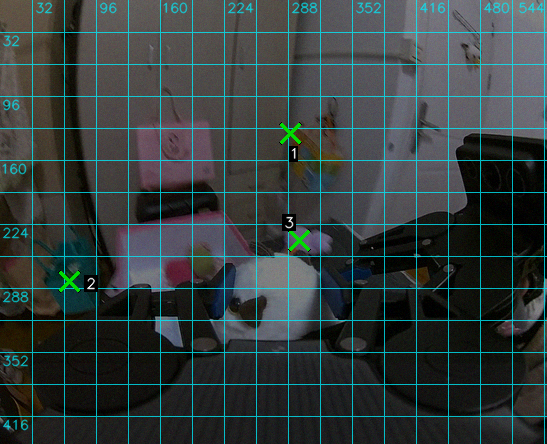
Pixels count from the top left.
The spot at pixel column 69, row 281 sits 69.3 cm from the camera.
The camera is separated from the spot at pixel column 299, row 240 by 55.2 cm.
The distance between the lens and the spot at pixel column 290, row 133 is 138.5 cm.
